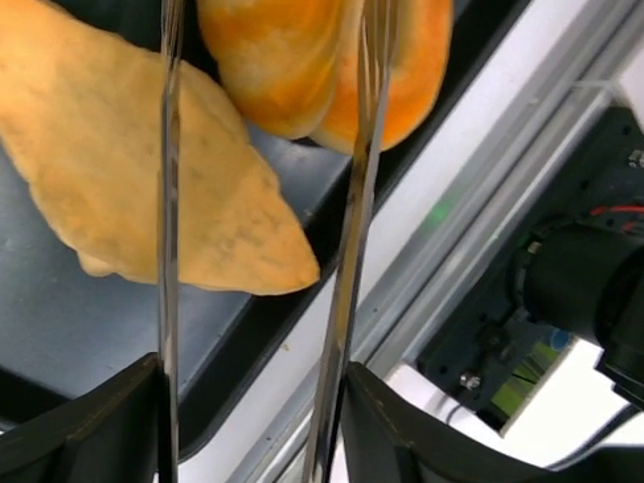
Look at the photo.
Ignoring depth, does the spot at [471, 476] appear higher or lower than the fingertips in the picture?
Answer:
Lower.
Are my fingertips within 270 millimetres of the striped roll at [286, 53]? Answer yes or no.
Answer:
Yes.
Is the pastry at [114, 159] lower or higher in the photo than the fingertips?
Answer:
Higher.
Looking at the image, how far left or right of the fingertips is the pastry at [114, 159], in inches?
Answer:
1.9 inches to the left.
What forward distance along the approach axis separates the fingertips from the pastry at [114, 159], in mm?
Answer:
68 millimetres.
